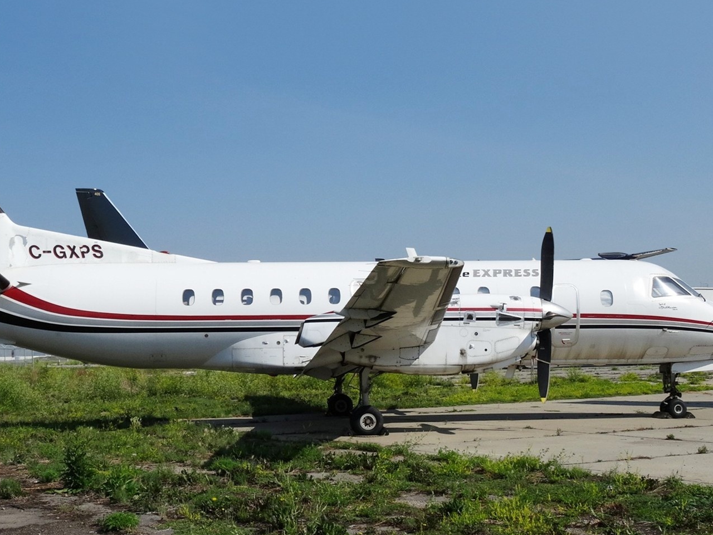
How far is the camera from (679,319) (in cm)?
1787

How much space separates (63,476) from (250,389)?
15809 millimetres

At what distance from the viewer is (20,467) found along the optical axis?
1148cm

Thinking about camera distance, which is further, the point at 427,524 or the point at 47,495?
the point at 47,495

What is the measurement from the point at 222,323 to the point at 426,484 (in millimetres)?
7836

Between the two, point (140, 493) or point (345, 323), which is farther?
point (345, 323)

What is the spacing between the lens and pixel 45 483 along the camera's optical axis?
10.2 m

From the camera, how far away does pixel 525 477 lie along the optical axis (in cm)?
1025

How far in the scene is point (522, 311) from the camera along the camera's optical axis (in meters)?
15.5

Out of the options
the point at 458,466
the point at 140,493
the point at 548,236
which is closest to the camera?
the point at 140,493

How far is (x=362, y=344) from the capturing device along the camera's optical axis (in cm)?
1481

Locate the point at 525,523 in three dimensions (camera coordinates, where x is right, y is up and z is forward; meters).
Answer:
(1.62, -2.46, 7.43)

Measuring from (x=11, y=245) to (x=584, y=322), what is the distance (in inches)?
515

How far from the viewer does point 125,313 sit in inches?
640

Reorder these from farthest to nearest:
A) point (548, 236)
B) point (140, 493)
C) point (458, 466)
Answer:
point (548, 236) → point (458, 466) → point (140, 493)

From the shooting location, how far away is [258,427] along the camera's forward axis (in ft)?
54.8

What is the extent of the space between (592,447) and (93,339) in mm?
10238

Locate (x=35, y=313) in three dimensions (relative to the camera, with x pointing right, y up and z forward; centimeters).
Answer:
(-684, -99, 1590)

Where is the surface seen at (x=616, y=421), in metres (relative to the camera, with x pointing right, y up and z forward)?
(5.74, -3.41, 17.19)

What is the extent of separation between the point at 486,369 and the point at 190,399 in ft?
35.8

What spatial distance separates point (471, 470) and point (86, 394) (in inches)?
700

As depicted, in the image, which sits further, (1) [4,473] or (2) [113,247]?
(2) [113,247]

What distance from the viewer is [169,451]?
12.4 meters
